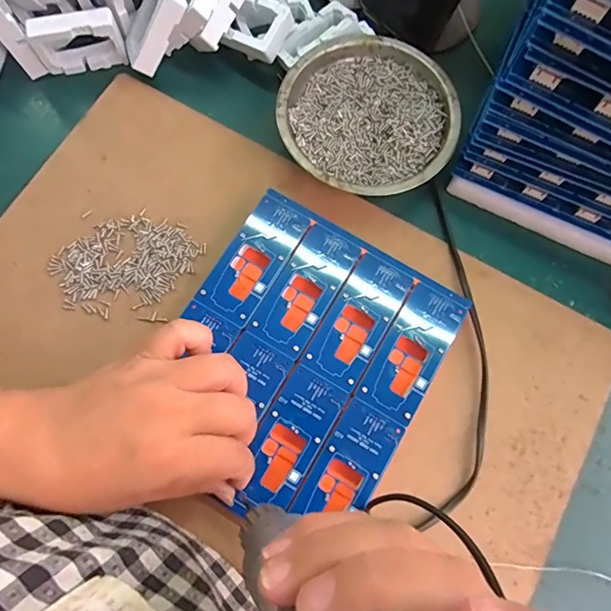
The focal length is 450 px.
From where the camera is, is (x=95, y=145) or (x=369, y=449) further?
(x=95, y=145)

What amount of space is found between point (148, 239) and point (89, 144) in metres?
0.093

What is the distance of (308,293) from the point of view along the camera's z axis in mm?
300

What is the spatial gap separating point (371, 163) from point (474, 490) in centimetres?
23.4

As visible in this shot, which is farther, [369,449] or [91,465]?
[369,449]

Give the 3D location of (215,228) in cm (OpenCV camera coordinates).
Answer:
(-6.7, -5.6, 32.8)

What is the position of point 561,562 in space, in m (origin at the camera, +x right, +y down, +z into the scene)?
(0.161, 0.162, 0.281)

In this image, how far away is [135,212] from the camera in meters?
0.327

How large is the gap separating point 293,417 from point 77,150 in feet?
0.840

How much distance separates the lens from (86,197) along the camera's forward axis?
12.97 inches

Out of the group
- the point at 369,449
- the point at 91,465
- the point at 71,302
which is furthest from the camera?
the point at 71,302

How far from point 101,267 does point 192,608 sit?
0.220 m

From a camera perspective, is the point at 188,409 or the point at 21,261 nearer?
the point at 188,409

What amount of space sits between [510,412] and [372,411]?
0.324 ft

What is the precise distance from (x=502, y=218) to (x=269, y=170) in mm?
181

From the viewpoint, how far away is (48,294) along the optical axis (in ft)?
1.026

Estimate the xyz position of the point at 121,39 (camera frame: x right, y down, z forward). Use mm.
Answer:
(-142, -206, 344)

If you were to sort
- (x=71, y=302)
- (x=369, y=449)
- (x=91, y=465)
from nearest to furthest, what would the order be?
1. (x=91, y=465)
2. (x=369, y=449)
3. (x=71, y=302)

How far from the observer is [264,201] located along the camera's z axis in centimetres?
31.2

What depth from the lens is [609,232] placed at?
32.3 centimetres

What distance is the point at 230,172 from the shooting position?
338mm

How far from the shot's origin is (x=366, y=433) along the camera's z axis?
27.9 centimetres

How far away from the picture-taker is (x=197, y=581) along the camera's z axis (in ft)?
0.726
